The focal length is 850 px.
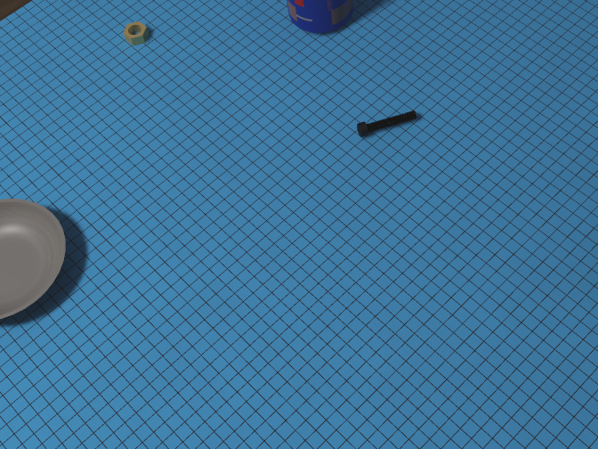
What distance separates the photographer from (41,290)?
66.2 centimetres

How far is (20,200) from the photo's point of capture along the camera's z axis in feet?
2.286

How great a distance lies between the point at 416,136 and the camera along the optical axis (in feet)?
2.361

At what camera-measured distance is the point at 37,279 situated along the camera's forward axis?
678mm

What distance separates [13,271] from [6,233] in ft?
0.119

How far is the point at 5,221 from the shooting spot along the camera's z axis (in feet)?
2.305

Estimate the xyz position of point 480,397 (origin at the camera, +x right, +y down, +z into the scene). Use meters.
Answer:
(0.129, 0.123, 0.598)

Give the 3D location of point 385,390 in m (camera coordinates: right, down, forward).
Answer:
(0.062, 0.119, 0.607)

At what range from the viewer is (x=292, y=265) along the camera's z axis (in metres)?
0.667

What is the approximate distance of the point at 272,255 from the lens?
0.674m

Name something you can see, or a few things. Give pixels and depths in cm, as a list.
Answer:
- bolt (384, 123): 71.8 cm
- nut (133, 29): 80.8 cm

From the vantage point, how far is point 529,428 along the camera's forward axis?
1.912ft

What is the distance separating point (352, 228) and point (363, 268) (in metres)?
0.037

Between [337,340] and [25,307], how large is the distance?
235mm
